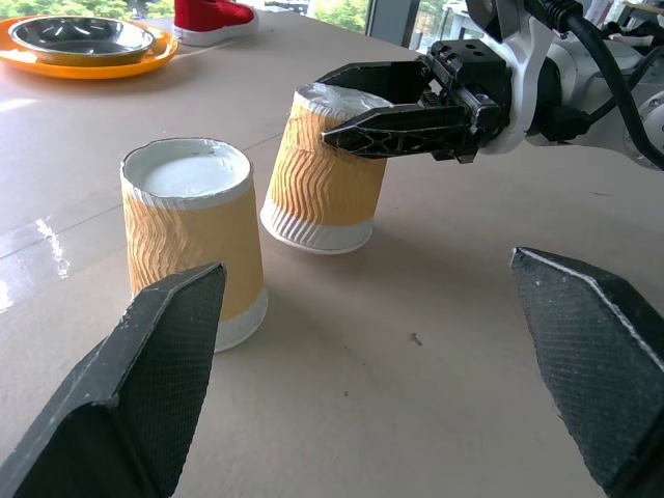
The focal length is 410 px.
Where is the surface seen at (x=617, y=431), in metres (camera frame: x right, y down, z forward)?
(0.046, 0.029, 0.065)

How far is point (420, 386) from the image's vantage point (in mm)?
213

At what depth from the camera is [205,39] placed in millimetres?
592

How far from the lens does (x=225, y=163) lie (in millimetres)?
197

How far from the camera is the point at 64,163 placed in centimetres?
32.0

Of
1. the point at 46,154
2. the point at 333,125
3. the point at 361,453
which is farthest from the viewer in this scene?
the point at 46,154

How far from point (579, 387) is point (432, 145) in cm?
17.7

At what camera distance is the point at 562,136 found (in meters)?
0.237

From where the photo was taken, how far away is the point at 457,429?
7.76 inches

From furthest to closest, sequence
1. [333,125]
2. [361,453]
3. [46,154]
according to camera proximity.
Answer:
[46,154] → [333,125] → [361,453]

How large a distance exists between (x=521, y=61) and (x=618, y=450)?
0.675 feet

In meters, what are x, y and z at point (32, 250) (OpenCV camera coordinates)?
(-0.181, 0.000, 0.246)

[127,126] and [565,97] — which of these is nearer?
[565,97]

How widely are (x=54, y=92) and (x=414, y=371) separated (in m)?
0.439

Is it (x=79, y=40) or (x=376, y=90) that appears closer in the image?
(x=376, y=90)

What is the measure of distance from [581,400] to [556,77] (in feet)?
0.723

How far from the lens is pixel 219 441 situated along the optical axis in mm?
177

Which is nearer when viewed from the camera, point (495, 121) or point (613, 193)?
point (495, 121)

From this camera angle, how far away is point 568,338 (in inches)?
3.13

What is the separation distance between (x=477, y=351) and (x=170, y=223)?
0.177 meters

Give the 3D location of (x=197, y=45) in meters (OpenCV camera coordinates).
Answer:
(-0.195, -0.297, 0.591)

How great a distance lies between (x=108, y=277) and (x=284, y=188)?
11.5cm

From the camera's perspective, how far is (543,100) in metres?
0.234
